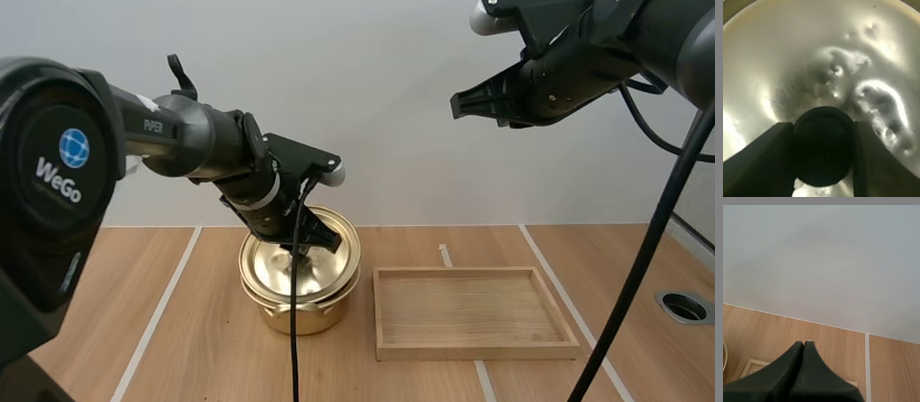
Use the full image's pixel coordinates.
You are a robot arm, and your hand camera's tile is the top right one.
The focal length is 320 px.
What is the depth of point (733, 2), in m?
0.146
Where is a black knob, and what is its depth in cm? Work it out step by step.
Location: (823, 148)
Edge pixels: (820, 187), (823, 107)
Size in pixels = sqrt((823 - 820)^2 + (187 - 107)^2) = 80 px
Physical size ≈ 3.0 cm
Depth = focal length * physical size / size in pixels = 320 * 3.0 / 80 = 12.0 cm
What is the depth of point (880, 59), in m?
0.147
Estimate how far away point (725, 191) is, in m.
0.069
